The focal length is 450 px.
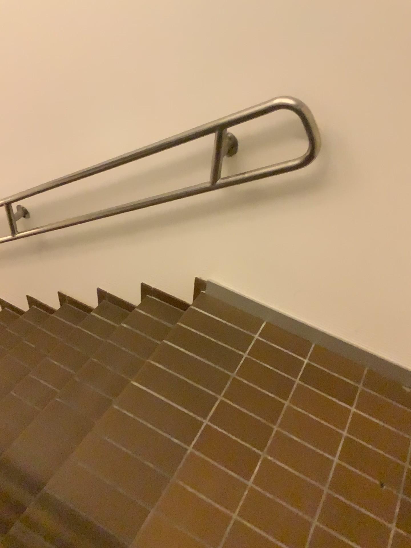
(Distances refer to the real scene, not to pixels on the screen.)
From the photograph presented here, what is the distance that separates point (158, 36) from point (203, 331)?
1.05m

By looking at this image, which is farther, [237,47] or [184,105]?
[184,105]

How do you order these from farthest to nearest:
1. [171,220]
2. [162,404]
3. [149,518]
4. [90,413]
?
[171,220]
[90,413]
[162,404]
[149,518]

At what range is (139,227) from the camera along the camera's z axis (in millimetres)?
1912

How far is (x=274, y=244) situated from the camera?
1.60 metres

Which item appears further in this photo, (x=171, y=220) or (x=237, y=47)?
(x=171, y=220)

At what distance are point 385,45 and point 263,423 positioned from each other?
45.4 inches

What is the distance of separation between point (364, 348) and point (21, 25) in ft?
5.56

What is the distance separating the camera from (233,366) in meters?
1.66

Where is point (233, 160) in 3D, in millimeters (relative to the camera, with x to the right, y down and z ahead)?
(94, -355, 1492)

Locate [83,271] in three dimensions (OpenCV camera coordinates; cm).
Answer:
(-62, 2, 231)

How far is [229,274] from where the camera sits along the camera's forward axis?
1797mm

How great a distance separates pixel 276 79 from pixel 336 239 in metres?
0.53

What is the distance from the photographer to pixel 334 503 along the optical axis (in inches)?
52.7

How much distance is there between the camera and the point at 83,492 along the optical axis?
1.29 meters

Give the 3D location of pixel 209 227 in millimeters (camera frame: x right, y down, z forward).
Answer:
(19, -156, 1712)

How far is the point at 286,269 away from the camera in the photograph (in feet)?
5.38

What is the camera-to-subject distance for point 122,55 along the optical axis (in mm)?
1462

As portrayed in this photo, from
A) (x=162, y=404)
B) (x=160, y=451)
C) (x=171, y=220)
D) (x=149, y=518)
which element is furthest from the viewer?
(x=171, y=220)

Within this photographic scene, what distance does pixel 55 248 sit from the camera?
2.33 meters

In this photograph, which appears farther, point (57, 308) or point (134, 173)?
point (57, 308)

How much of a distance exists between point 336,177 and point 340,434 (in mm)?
838

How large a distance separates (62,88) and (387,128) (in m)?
1.15
